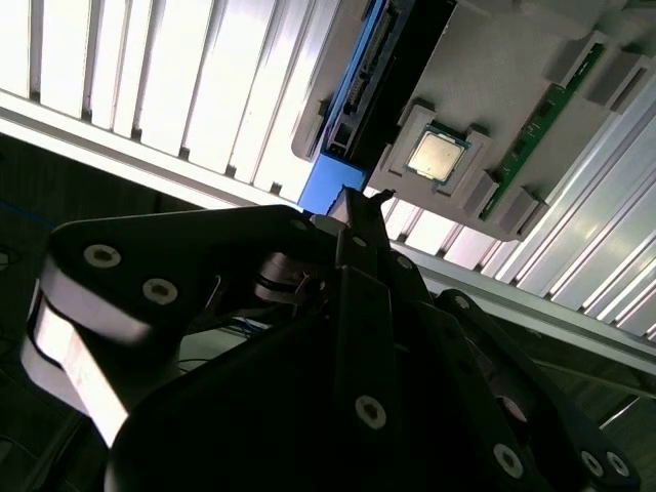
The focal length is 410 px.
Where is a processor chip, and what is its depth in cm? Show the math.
Position in the image: (438, 153)
Edge pixels: (426, 177), (447, 135)
Apparent size = √((447 − 426)² + (177 − 135)²) = 47 px
Actual size ≈ 3.3 cm
Depth = focal length × actual size / apparent size = 410 × 3.3 / 47 = 28.8 cm
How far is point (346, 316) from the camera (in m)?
0.08
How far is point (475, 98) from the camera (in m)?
0.29
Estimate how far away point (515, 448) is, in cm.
6.9
